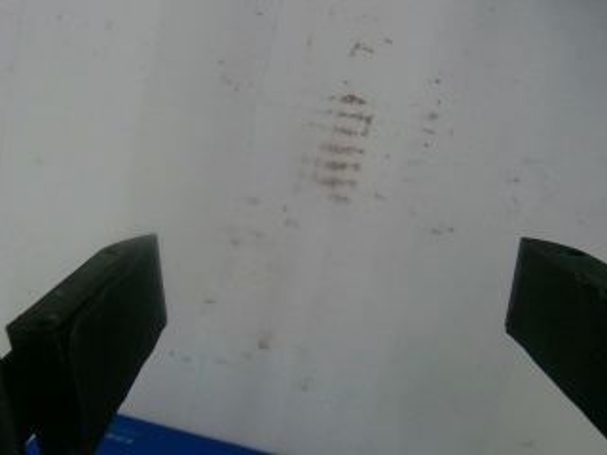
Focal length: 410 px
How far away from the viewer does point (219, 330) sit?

About 29.6 centimeters

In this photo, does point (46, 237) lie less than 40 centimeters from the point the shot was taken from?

Yes

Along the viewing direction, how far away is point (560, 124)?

About 27.1 centimeters

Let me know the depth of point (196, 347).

About 29.9 centimeters

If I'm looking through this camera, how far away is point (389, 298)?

About 28.7 centimeters

